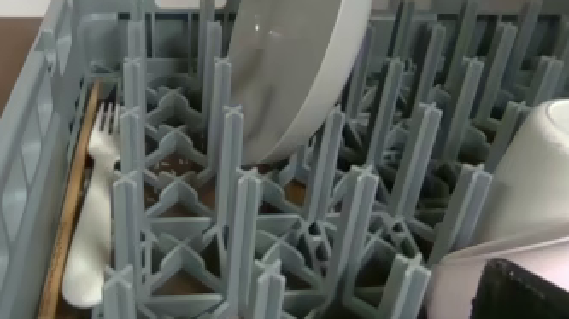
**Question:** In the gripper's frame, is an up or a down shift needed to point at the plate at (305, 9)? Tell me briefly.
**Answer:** Go down.

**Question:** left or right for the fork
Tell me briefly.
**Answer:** Easy: left.

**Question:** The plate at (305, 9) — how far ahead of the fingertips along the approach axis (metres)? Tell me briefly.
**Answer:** About 0.280 m along the axis.

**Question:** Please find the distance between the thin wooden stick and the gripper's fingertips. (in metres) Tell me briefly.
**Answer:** Estimated at 0.242 m.

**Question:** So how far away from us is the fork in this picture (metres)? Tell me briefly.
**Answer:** Depth: 0.295 m.

